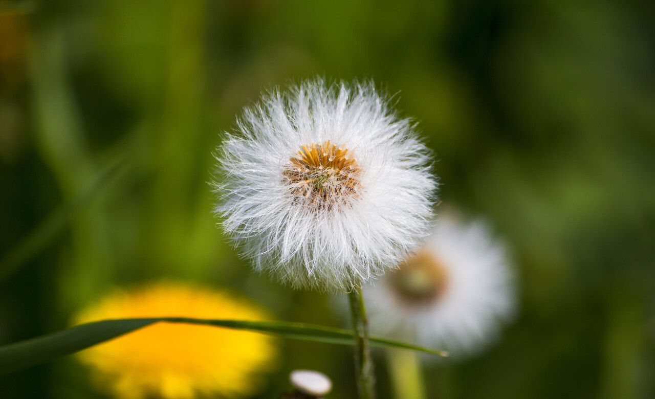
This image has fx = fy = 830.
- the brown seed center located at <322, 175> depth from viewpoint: 15.1 centimetres
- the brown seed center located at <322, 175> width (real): 1.4 centimetres
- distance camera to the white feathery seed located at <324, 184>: 15.0 centimetres
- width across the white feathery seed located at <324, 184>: 4.0 centimetres
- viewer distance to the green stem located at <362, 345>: 13.1 centimetres
